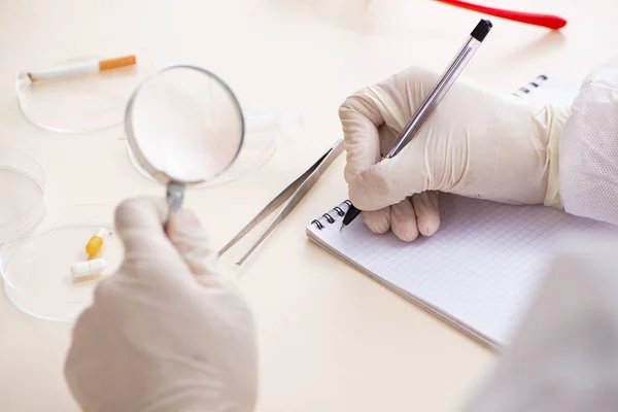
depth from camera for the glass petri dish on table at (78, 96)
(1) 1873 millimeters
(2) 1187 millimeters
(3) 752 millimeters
(3)
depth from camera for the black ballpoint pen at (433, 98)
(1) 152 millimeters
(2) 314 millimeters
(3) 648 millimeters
(3)
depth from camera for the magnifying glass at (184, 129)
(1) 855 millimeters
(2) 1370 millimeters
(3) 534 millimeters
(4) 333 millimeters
(3)
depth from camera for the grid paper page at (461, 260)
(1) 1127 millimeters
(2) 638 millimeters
(2)
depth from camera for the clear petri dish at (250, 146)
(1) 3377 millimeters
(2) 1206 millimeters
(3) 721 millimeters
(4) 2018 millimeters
(3)
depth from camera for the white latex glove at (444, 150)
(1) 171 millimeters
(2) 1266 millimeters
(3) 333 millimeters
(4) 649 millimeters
(4)
